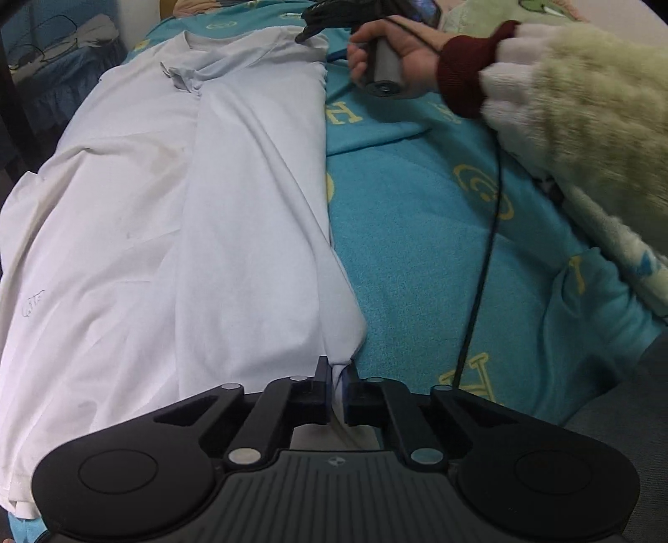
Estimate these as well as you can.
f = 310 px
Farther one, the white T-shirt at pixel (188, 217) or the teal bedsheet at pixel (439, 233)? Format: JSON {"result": "teal bedsheet"}
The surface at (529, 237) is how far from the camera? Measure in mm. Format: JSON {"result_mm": 243}
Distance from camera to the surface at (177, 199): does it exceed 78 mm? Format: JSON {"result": true}
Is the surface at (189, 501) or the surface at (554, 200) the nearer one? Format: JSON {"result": "surface at (189, 501)"}
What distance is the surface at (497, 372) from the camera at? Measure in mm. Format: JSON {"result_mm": 169}
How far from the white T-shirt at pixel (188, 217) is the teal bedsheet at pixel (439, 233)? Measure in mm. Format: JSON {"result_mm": 167}
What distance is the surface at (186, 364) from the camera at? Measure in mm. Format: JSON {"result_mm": 129}
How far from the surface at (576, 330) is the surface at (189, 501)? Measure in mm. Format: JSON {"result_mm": 256}
